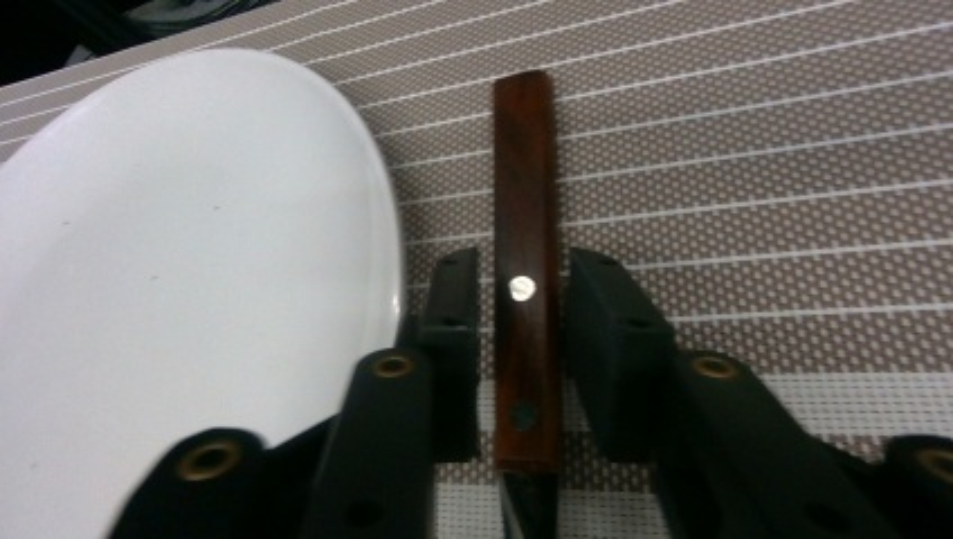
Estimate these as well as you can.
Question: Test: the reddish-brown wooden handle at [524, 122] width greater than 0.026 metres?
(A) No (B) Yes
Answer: (A) No

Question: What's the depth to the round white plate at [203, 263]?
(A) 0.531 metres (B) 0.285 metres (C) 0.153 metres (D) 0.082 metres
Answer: (C) 0.153 metres

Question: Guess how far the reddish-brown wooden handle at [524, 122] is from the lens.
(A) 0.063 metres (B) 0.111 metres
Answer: (B) 0.111 metres

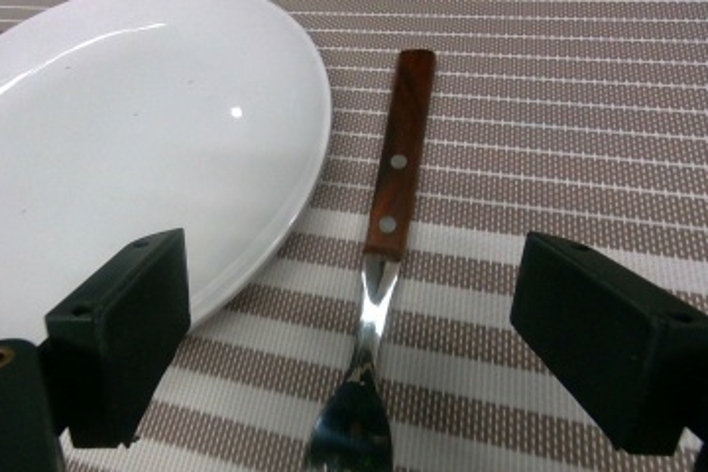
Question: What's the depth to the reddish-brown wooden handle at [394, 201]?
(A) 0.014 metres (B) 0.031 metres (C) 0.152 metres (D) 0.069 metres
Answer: (C) 0.152 metres

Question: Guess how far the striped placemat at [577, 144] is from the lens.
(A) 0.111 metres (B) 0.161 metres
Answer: (B) 0.161 metres

